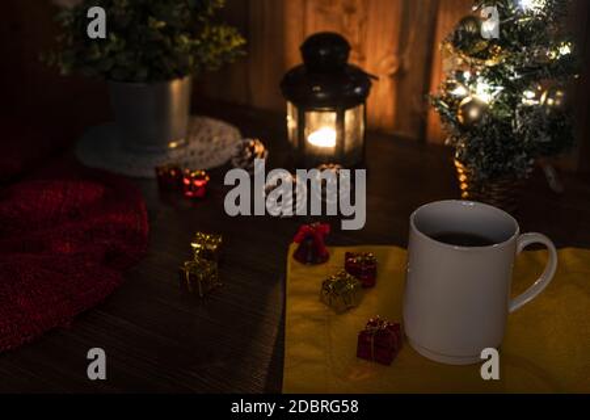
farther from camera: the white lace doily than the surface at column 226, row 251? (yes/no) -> yes
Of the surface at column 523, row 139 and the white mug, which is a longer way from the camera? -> the surface at column 523, row 139
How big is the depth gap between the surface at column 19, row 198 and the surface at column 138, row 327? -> 0.18 meters
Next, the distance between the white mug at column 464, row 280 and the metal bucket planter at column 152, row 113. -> 0.56 meters
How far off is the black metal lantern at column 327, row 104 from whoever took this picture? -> 1.29 meters
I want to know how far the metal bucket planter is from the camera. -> 1.37 meters
